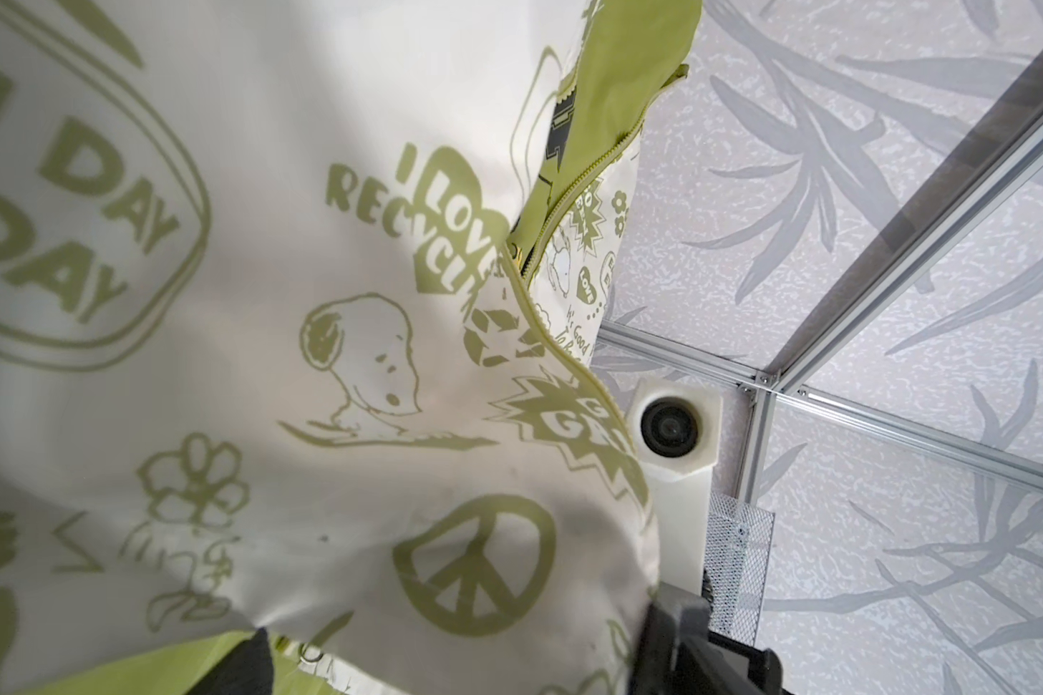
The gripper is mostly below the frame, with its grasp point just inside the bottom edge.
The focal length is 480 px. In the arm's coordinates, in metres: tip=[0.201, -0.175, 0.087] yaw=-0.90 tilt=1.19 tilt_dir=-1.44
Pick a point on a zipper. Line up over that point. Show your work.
Zipper: at (608, 159)
Going straight down, the gripper lands at: (172, 503)
Error right in the picture ≈ 0.369 m
Error up in the picture ≈ -0.111 m, after correcting for the viewing angle (in raw pixels, the point is above the landing spot)
Picture right, in the arm's axes = (cos(yaw), sin(yaw)) = (cos(-0.90), sin(-0.90)) = (0.622, -0.783)
Picture up, in the arm's axes = (-sin(yaw), cos(yaw)) = (0.783, 0.622)
Move = error right × picture right + error up × picture up = 0.369 × (0.622, -0.783) + (-0.111) × (0.783, 0.622) = (0.143, -0.358) m
New position = tip + move = (0.201, -0.175) + (0.143, -0.358) = (0.344, -0.533) m
Length of the move = √(0.143² + (-0.358)²) = 0.386 m
Lined up before the move (within 0.02 m)? 0.386 ≥ 0.02, so no
